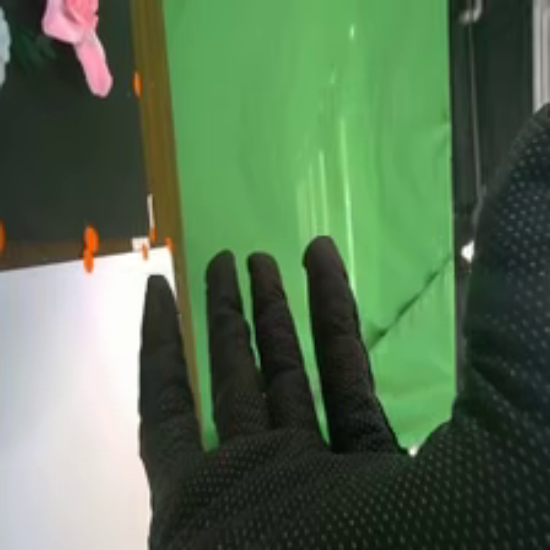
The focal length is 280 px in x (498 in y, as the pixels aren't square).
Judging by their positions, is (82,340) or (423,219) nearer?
(82,340)

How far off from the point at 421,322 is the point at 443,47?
0.75 meters

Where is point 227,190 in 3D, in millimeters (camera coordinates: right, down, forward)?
(-228, -210, 1253)

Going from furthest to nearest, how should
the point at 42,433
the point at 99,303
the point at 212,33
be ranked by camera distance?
the point at 212,33 → the point at 99,303 → the point at 42,433

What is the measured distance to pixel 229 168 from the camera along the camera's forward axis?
1240 millimetres

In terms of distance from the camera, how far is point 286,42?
118.2 centimetres

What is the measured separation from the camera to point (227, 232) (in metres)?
1.27

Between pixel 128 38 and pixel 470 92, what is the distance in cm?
163.1

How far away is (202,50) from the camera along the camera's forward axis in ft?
3.79

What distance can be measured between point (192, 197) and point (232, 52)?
0.39 m

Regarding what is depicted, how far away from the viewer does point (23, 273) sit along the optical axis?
0.19 meters

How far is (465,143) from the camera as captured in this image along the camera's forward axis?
144.5 centimetres

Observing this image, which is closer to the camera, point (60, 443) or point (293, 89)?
point (60, 443)

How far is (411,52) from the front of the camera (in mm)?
1261

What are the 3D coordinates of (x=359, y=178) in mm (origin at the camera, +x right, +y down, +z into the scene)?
(385, -251, 1300)

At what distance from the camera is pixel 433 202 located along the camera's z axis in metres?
1.36

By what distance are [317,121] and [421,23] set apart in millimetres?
536

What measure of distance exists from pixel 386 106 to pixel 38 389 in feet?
4.50

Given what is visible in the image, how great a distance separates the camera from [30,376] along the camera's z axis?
18.5 centimetres

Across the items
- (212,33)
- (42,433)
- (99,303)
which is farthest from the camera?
(212,33)

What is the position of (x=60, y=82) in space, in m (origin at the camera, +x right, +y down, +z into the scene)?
(-0.188, -0.093, 0.238)

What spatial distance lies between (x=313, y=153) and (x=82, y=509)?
45.53 inches

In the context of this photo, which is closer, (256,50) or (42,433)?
(42,433)
